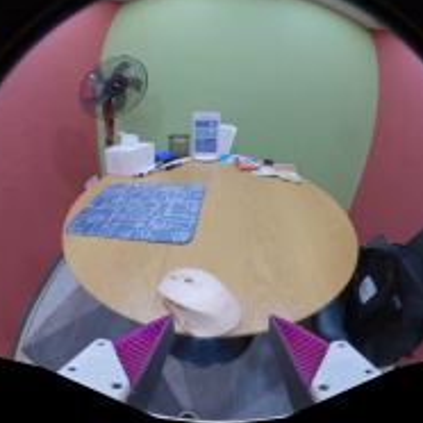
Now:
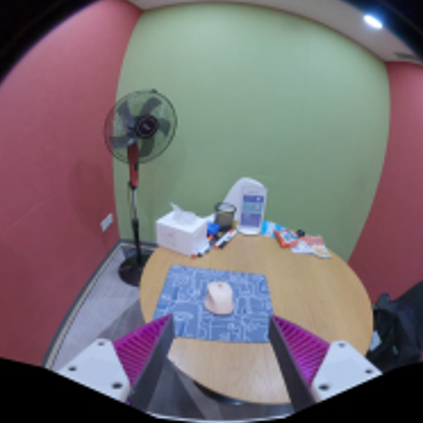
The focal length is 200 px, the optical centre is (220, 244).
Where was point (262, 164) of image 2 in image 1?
[241, 113]
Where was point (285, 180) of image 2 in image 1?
[267, 128]
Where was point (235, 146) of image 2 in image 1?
[211, 97]
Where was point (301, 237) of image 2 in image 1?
[268, 164]
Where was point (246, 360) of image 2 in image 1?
[138, 259]
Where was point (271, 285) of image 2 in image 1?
[209, 194]
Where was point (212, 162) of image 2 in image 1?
[189, 114]
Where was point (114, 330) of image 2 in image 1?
hidden
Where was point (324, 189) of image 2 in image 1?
[311, 138]
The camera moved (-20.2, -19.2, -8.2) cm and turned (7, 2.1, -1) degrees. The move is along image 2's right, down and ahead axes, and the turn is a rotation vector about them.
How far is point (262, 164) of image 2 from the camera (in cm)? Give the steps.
Match in image 1: (241, 113)
Lens distortion: too large to triangulate
Depth ≈ 142.1 cm
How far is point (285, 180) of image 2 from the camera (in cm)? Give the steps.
Match in image 1: (267, 128)
Lens distortion: too large to triangulate
Depth ≈ 147.7 cm
